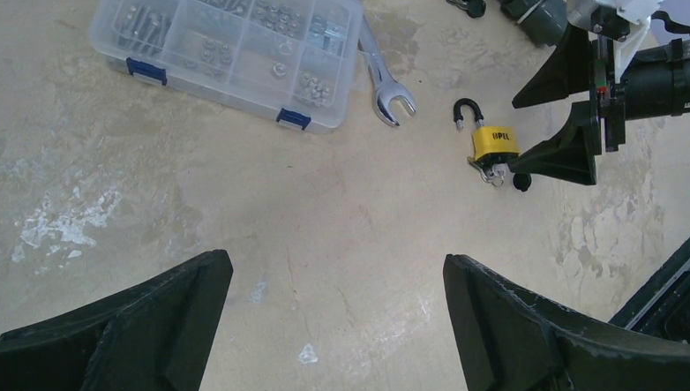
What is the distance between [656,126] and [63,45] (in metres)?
0.783

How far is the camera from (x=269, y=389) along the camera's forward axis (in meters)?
0.313

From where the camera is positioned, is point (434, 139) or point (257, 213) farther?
point (434, 139)

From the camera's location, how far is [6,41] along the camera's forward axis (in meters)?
0.297

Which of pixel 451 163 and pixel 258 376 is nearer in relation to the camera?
pixel 258 376

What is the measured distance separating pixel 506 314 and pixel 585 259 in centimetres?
47.6

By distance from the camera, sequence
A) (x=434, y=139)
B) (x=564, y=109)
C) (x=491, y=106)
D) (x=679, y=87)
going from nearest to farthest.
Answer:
(x=679, y=87) → (x=434, y=139) → (x=491, y=106) → (x=564, y=109)

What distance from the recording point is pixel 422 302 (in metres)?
0.380

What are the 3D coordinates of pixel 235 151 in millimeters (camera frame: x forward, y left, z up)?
(343, 98, 40)

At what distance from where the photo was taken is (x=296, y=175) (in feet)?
1.181

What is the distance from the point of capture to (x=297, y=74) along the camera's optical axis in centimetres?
33.9

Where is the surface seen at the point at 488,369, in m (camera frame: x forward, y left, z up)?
(0.101, -0.039, -0.047)

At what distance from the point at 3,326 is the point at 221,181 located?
0.576ft

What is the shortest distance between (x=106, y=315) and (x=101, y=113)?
0.927ft

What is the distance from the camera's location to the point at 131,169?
310 millimetres

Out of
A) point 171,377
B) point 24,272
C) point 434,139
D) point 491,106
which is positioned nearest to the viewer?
point 171,377

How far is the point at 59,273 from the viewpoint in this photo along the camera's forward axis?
0.914 feet

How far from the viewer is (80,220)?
290mm

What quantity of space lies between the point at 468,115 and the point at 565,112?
0.173m

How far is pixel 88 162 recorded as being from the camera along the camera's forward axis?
30.0 cm

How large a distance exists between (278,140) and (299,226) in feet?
0.273

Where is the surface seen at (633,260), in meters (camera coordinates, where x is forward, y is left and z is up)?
(0.511, -0.400, -0.090)
